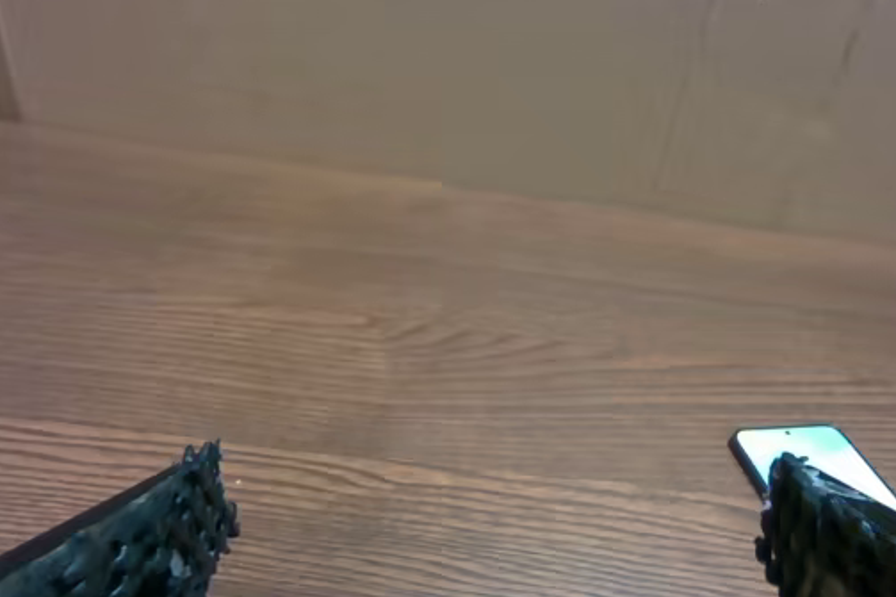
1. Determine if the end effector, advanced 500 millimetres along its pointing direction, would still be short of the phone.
No.
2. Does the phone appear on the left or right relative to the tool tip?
Right.
